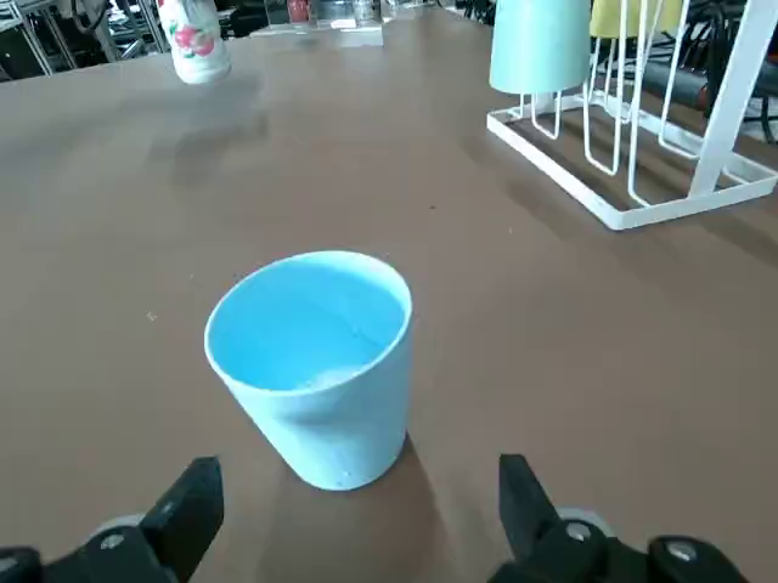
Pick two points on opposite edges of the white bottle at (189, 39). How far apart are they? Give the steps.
Physical size ≈ 6.0 cm
Endpoints: (170, 45), (219, 31)
Apparent size = √((219 − 170)² + (45 − 31)²) = 51 px
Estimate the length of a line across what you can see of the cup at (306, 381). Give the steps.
Physical size ≈ 9.6 cm
Endpoints: (304, 480), (309, 253)
Apparent size = √((309 − 304)² + (480 − 253)²) = 227 px
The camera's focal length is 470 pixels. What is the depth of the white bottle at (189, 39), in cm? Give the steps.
Distance = focal length × physical size / apparent size = 470 × 6.0 / 51 = 55.3 cm
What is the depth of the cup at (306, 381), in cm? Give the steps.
Distance = focal length × physical size / apparent size = 470 × 9.6 / 227 = 19.9 cm
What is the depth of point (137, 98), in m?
0.74
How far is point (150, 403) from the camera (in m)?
0.26
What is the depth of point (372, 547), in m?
0.19
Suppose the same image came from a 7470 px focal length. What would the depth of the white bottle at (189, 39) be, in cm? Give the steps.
Distance = focal length × physical size / apparent size = 7470 × 6.0 / 51 = 878.8 cm
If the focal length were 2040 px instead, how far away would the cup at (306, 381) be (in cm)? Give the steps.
Distance = focal length × physical size / apparent size = 2040 × 9.6 / 227 = 86.3 cm
